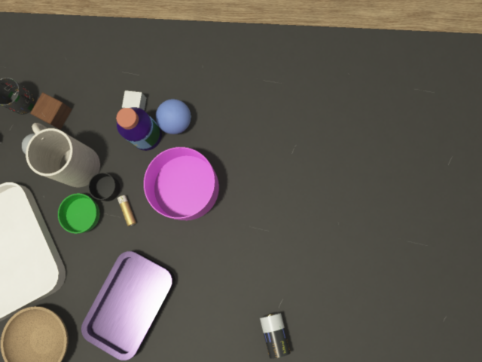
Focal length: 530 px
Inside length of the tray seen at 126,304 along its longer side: 13.6 cm
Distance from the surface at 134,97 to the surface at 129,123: 10.7 cm
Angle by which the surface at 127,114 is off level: 0 deg
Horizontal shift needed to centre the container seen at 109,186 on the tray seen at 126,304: 19.4 cm
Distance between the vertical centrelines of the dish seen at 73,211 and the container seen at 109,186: 5.9 cm
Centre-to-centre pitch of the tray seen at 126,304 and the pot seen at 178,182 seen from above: 20.6 cm
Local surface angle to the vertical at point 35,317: 49 deg
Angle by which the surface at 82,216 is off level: 0 deg
